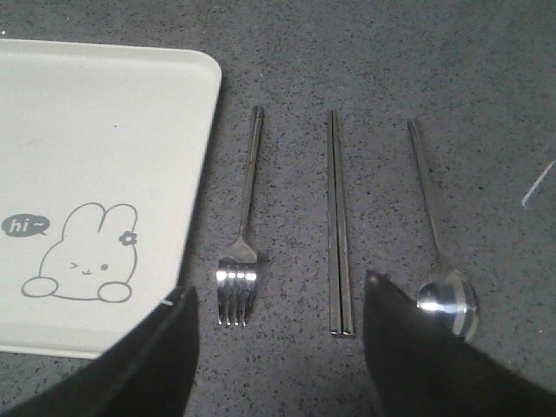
**Is the spoon positioned less than 90 mm from the arm's fingertips?**
No.

**Is the silver fork still farther away than 90 mm along the line the tool tip is pointing?**
Yes.

**Does the hand's line of travel pass the silver fork at a distance of 40 mm or less?**
No.

